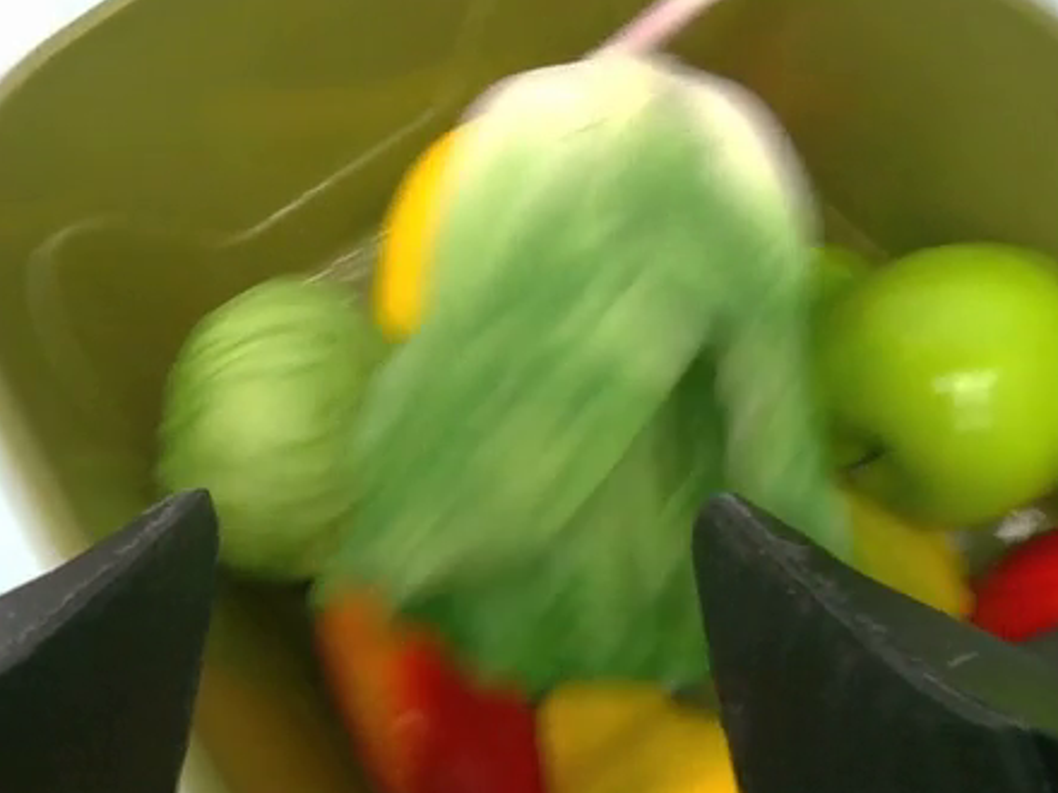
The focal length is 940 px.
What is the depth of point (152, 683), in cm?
12.2
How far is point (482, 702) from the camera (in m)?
0.273
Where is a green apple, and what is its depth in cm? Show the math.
Location: (970, 373)
Opposite edges: (911, 256), (1033, 499)
Size in pixels = √((1033 − 911)² + (499 − 256)²) = 272 px
Real size ≈ 7.6 cm
Distance = focal length × real size / size in pixels = 940 × 7.6 / 272 = 26.3 cm
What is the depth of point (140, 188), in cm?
32.7
